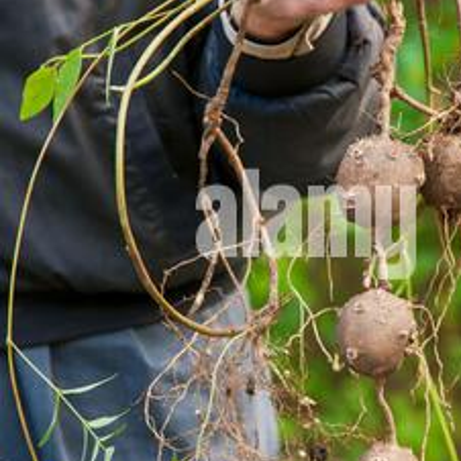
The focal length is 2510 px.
[request] Estimate the distance between the camera and the round brown tuber located at (376, 333).
[reply] roughly 1.31 meters
[request] Could you estimate how far the spot at pixel (178, 417) is from the camera?
[reply] roughly 1.69 meters
[request] how far away is the spot at pixel (151, 337) from the camera in this shot
[reply] roughly 1.70 meters
[request] In three-dimensional space, how far apart are the spot at pixel (151, 337) and the round brown tuber located at (376, 333)?
[reply] roughly 0.42 meters
[request] Range to the spot at pixel (119, 366)?
[reply] roughly 1.69 meters
[request] Say the depth of the spot at pixel (62, 131).
[reply] roughly 1.63 meters
